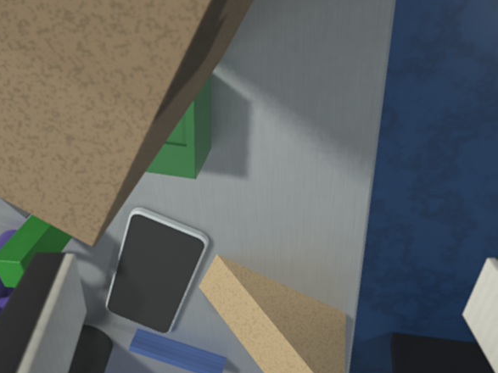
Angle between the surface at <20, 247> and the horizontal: 90°
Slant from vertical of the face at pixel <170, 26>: 90°
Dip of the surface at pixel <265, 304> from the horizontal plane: 90°
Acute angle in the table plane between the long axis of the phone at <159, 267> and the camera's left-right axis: 70°
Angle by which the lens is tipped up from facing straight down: 36°
